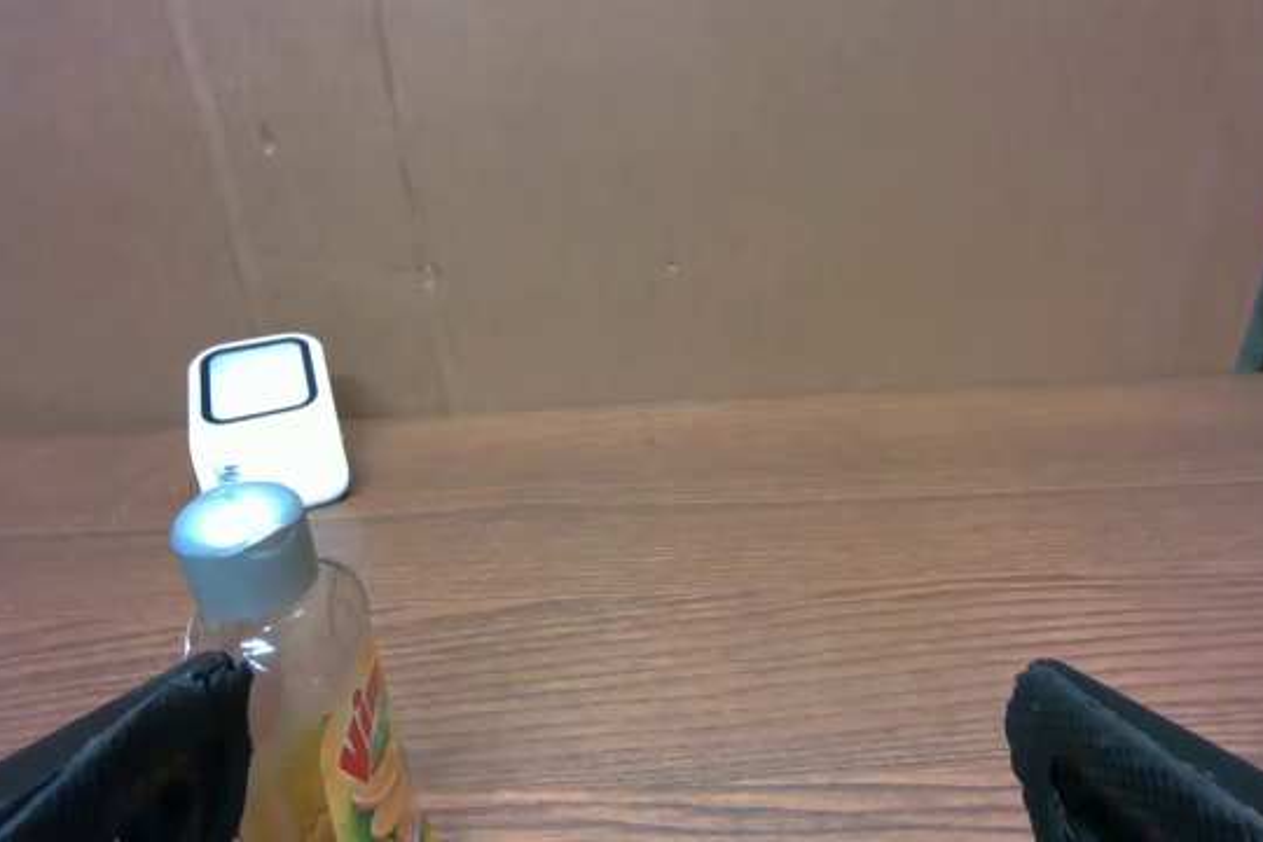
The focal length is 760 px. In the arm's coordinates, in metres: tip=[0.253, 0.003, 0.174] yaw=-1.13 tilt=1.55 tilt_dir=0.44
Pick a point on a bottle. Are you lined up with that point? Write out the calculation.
Bottle: pixel (284, 604)
Spot straight below the gripper: below the image
Gap right in the image ≈ -0.094 m
Gap up in the image ≈ 0.079 m
Image right, in the arm's axes = (cos(yaw), sin(yaw)) = (cos(-1.13), sin(-1.13)) = (0.427, -0.904)
Image up, in the arm's axes = (-sin(yaw), cos(yaw)) = (0.904, 0.427)
Move = gap right × image right + gap up × image up = -0.094 × (0.427, -0.904) + 0.079 × (0.904, 0.427) = (0.031, 0.119) m
Target = tip + move = (0.253, 0.003) + (0.031, 0.119) = (0.284, 0.122) m
Distance to move = √(0.031² + 0.119²) = 0.123 m
Lined up (within 0.02 m)? 0.123 ≥ 0.02, so no
